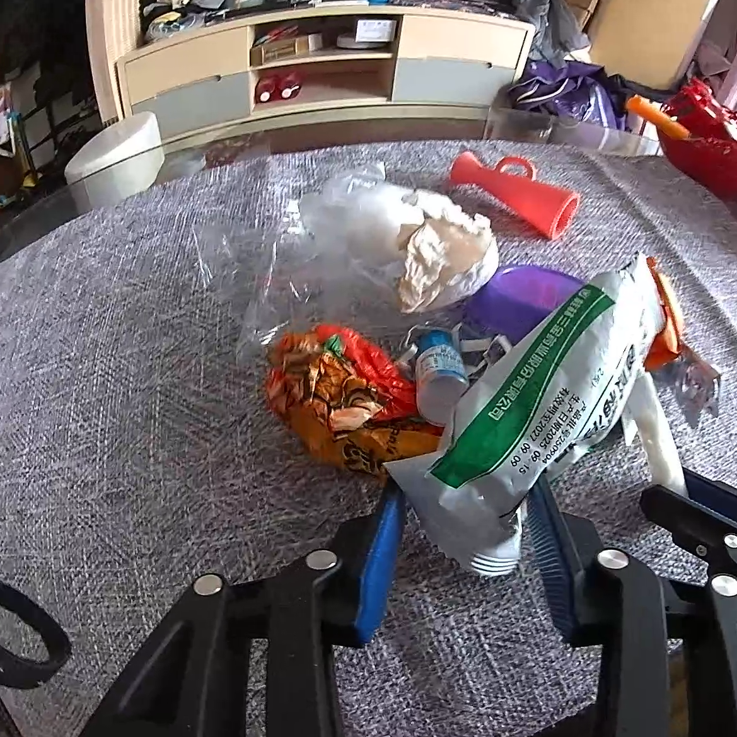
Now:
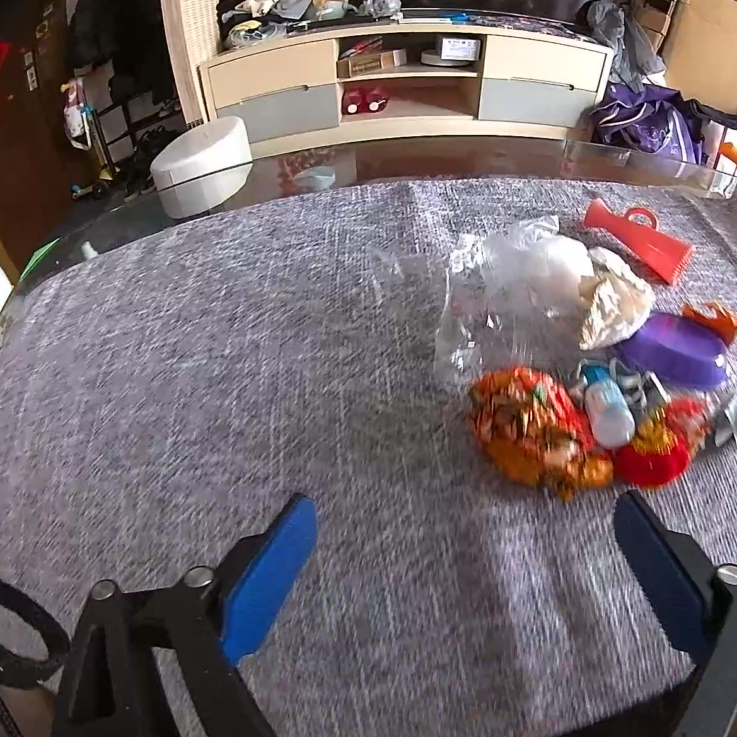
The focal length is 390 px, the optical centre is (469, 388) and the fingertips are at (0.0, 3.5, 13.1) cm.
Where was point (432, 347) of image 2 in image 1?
[242, 325]
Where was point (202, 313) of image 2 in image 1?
[59, 315]
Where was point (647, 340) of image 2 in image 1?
[496, 296]
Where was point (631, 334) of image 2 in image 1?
[474, 290]
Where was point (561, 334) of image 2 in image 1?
[387, 298]
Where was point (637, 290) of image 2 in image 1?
[469, 235]
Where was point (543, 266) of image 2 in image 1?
[358, 220]
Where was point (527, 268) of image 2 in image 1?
[343, 224]
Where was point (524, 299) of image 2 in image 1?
[341, 261]
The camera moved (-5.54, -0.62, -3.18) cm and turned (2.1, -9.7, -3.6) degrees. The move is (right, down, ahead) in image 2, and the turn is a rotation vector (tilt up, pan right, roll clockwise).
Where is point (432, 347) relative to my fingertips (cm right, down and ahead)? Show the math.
Match in image 1: (242, 325)
Lens distortion: too large to triangulate
Depth ≈ 21.7 cm
Right of the camera = (x − centre x) × depth / focal length = (432 − 469) × 21.7 / 390 = -2.1 cm
Down from the camera = (y − centre y) × depth / focal length = (347 − 388) × 21.7 / 390 = -2.3 cm
Offset = (right, down, depth) − fingertips = (-2.1, -2.3, 21.7) − (0.0, 3.5, 13.1) = (-2.1, -5.8, 8.6) cm
Between the fingers? no
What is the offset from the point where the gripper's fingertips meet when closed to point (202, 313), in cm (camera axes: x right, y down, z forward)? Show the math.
Match in image 1: (59, 315)
Lens distortion: too large to triangulate
Depth ≈ 21.9 cm
Right of the camera ≈ -18.5 cm
Down from the camera ≈ -5.2 cm
Offset = (right, down, depth) − fingertips = (-18.5, -5.2, 21.9) − (0.0, 3.5, 13.1) = (-18.5, -8.7, 8.8) cm
Between the fingers? no
